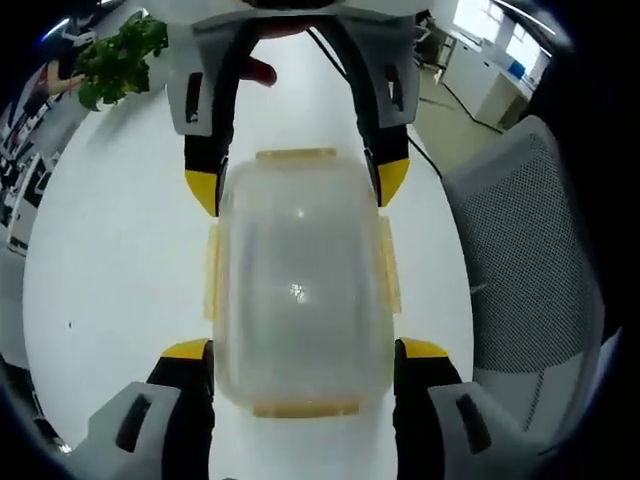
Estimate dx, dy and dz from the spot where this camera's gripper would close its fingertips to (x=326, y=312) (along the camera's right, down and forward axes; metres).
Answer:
(0.011, -0.002, 0.017)

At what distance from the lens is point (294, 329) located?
0.452ft

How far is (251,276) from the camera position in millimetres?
150

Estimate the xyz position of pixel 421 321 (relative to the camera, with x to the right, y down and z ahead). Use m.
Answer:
(0.104, 0.077, 0.177)

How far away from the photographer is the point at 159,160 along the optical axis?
0.242 meters

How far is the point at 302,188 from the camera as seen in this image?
171mm

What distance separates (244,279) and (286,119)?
0.231 meters

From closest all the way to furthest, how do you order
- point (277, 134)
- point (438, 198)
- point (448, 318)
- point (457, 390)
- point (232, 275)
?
point (457, 390) → point (232, 275) → point (448, 318) → point (438, 198) → point (277, 134)

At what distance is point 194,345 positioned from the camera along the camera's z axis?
85mm

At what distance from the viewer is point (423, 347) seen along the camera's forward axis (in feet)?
0.287

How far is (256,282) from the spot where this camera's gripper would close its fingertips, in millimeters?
51

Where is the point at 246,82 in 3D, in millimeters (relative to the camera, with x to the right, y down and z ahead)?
(-130, -308, 308)

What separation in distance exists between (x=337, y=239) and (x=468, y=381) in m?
0.221

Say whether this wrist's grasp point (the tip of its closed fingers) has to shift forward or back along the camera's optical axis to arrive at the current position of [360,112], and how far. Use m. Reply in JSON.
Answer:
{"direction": "back", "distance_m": 0.034}

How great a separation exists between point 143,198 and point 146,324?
169mm

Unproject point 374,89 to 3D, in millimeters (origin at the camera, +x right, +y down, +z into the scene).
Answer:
(27, -69, 75)

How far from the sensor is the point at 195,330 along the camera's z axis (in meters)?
0.171

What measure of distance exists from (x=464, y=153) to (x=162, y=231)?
1.937m

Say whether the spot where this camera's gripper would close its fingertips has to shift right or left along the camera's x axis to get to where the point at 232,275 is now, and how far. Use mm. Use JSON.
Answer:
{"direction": "left", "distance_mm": 58}

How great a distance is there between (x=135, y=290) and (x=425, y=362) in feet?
0.924

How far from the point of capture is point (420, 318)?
17.8 cm

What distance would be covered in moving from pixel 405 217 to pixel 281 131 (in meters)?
0.191

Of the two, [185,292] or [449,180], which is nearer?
[185,292]

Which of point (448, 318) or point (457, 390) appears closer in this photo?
point (457, 390)

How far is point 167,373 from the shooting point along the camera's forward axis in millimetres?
61

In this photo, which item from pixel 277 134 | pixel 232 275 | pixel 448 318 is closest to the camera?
pixel 232 275

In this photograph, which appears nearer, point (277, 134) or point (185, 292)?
point (185, 292)
